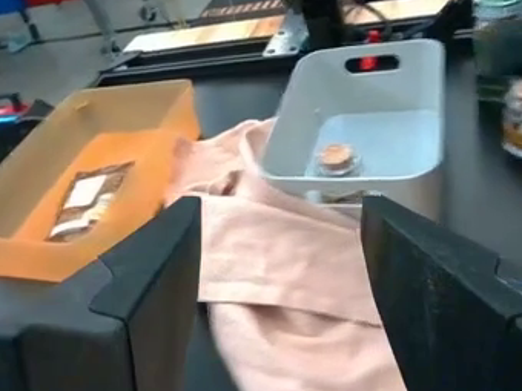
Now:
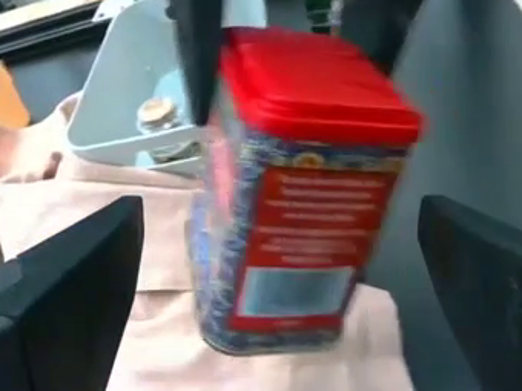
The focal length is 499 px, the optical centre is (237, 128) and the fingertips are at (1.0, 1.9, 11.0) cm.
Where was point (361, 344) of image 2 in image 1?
out of view
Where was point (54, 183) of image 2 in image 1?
[235, 200]
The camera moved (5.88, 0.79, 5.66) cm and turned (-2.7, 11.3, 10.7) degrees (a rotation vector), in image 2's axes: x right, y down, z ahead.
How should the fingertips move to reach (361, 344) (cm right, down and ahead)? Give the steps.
In image 1: out of view, so can't triangulate
Depth ≈ 24.7 cm
Right of the camera = (x - centre x) × depth / focal length = (361 - 237) × 24.7 / 499 = 6.1 cm
Down from the camera = (y - centre y) × depth / focal length = (344 - 128) × 24.7 / 499 = 10.7 cm
Offset = (right, down, depth) - fingertips = (6.1, 10.7, 24.7) - (1.0, 1.9, 11.0) = (5.1, 8.8, 13.7) cm
Would closing now pinch that exact spot? no
